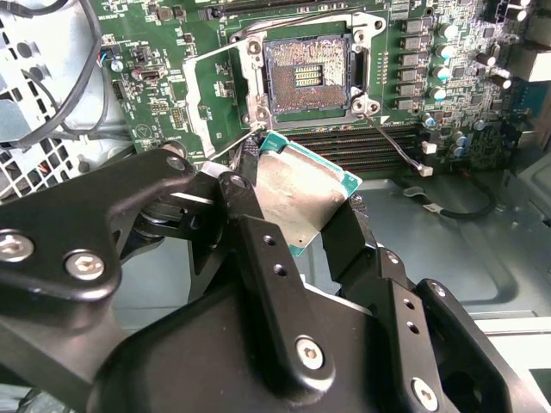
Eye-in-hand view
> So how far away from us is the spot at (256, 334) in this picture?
6.9 centimeters
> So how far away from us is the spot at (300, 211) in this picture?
15.0 centimeters
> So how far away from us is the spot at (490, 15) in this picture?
21.6 centimeters
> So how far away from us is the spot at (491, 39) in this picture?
22.5 centimeters
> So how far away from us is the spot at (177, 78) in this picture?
24.5 centimeters
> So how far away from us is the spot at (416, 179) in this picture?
28.4 centimeters
